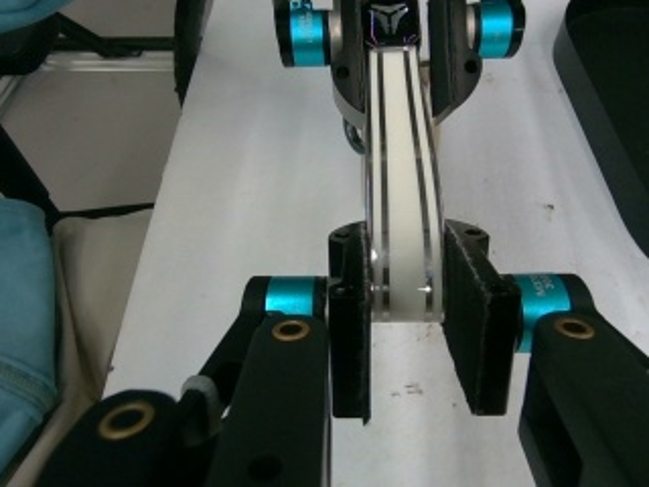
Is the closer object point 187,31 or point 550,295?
point 550,295

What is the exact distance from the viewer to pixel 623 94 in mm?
313

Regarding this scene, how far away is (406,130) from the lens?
0.099 metres

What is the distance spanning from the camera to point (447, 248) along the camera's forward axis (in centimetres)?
8.6

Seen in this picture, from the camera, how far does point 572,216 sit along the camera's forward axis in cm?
26.5

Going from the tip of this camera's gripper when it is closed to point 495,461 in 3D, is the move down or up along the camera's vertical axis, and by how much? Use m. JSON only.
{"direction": "down", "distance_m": 0.094}

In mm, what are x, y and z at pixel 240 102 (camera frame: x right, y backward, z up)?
(-65, -348, 110)

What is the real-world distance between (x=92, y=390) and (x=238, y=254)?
0.189 m

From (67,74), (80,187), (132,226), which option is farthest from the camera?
(67,74)

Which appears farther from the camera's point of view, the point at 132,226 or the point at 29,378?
the point at 132,226

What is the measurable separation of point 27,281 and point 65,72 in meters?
1.201

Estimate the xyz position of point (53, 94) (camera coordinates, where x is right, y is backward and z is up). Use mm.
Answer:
(-742, -1263, 411)

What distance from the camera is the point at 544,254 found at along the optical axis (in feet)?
0.830

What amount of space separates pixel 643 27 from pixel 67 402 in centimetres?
54.9

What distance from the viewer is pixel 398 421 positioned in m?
0.214

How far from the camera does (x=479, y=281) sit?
2.90 inches

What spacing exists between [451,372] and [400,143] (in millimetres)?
162

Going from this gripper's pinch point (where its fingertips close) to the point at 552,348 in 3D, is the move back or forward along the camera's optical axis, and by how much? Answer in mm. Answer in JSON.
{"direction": "back", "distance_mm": 52}

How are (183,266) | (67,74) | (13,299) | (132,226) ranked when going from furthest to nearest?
(67,74)
(132,226)
(13,299)
(183,266)

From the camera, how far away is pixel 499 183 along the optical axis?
284mm

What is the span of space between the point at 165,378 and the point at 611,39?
1.363ft

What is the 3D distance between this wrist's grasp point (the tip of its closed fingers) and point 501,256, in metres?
0.169

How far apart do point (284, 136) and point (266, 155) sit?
0.021m

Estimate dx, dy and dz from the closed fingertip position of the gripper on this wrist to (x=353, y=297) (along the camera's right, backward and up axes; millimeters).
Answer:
(-13, 39, 0)

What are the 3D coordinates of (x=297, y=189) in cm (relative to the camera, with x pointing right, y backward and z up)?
(-1.8, -29.8, 3.6)

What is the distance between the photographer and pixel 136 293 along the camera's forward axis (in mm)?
268

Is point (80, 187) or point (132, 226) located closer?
point (132, 226)
